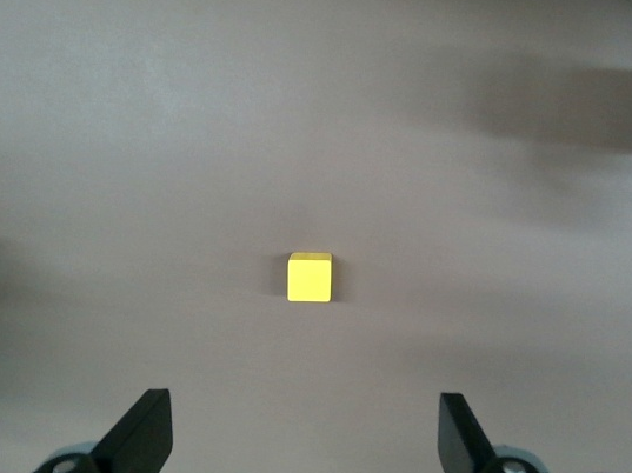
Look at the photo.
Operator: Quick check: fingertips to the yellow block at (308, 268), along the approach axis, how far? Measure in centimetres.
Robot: 36.0 centimetres
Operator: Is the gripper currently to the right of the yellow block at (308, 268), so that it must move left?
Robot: yes
